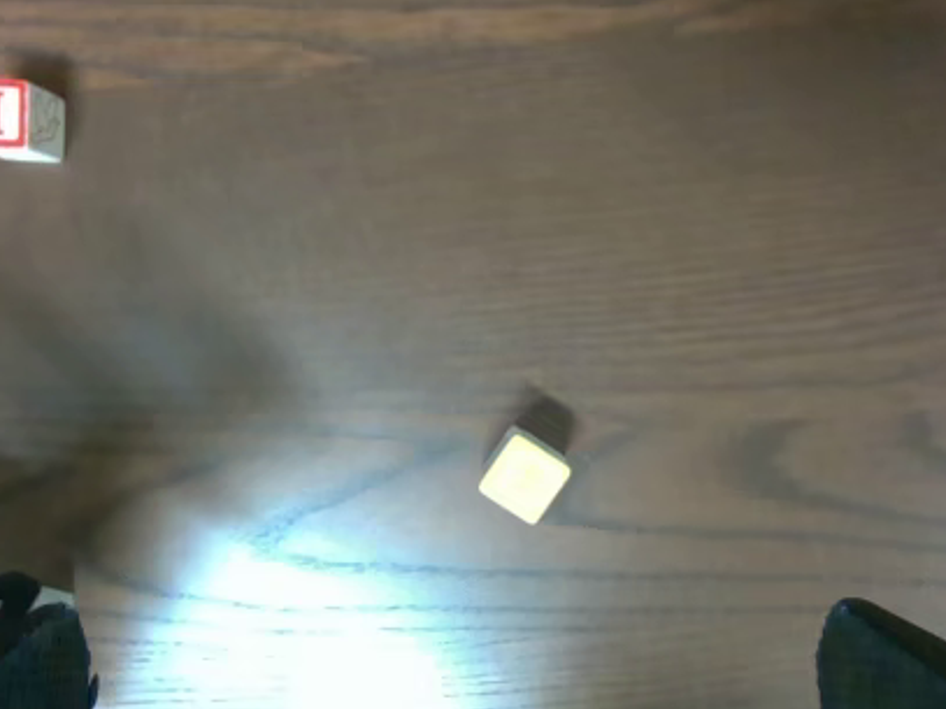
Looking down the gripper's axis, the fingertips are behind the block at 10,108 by 10.8 inches.
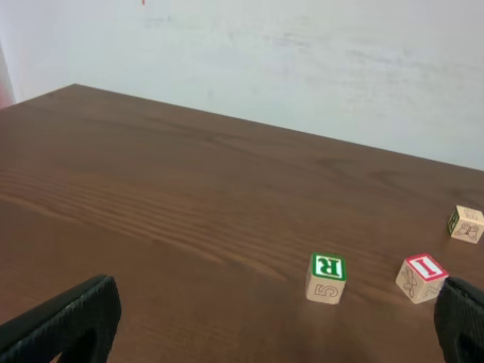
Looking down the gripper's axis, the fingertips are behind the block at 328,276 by 6.1 inches.
